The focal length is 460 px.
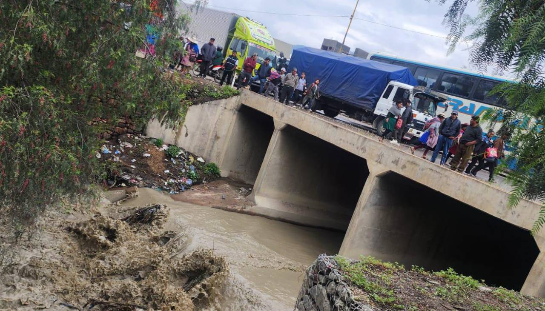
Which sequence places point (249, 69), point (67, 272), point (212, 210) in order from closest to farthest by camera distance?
1. point (67, 272)
2. point (212, 210)
3. point (249, 69)

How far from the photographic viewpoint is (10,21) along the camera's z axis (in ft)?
18.6

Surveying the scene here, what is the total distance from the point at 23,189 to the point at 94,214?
5.45 metres

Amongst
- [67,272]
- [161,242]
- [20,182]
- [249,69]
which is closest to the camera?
[20,182]

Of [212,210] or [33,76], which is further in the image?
[212,210]

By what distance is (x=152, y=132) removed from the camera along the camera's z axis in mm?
15570

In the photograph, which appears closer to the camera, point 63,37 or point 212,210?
point 63,37

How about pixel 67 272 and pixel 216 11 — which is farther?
pixel 216 11

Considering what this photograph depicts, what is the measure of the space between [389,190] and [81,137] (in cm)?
804

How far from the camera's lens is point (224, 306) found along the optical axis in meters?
8.30

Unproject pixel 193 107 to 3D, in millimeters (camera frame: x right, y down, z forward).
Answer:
(-2750, -1669, 16078)

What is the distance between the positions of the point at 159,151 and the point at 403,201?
7.85m

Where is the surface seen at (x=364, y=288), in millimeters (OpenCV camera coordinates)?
(1103, 1598, 5523)

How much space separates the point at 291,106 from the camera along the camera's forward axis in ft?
52.9

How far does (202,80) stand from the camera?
17.0 metres

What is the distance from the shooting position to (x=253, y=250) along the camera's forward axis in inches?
441

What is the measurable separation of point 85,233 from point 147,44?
504 centimetres

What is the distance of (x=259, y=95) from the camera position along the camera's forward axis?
1591 centimetres

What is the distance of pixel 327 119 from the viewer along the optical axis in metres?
15.7

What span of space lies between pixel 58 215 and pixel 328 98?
12305mm

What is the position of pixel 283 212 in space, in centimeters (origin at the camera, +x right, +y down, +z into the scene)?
(36, 184, 1484)

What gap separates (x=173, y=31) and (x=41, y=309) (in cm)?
478

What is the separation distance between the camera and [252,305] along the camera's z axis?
8414mm
